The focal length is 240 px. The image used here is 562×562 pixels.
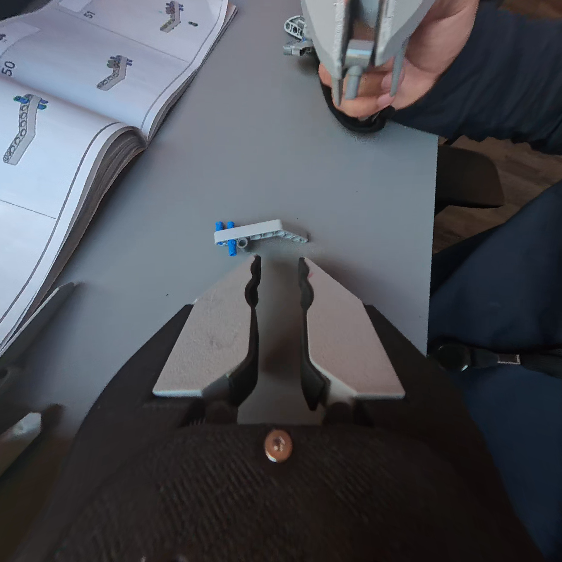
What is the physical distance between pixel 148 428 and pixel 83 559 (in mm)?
21

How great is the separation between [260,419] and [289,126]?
228 millimetres

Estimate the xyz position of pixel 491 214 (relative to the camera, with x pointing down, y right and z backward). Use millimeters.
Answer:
(-376, 1190, -1333)

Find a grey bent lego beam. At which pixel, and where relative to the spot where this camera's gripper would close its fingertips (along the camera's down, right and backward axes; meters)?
[261,233], offset (-0.016, -0.012, -0.002)

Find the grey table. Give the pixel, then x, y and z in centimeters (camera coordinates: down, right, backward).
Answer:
(349, 194), at (-7.2, 5.8, -19.7)

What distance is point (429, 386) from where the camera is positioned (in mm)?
65

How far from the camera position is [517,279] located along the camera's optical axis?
210 millimetres

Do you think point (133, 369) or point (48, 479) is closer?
point (133, 369)

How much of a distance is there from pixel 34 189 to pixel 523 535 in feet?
0.73

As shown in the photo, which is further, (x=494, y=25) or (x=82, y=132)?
(x=494, y=25)

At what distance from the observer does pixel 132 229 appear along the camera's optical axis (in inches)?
6.02

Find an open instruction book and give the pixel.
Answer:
(76, 100)

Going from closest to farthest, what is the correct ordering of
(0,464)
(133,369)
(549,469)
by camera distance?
1. (133,369)
2. (0,464)
3. (549,469)

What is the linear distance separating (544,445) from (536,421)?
0.051 ft

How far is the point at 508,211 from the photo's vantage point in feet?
4.48

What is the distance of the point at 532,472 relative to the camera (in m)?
0.18

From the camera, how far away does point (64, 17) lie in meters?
0.19

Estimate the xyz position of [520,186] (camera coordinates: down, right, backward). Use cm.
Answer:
(-57.5, 146.2, -144.0)

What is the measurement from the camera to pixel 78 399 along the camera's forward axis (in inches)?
4.77

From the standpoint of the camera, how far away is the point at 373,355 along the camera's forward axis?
0.243 feet
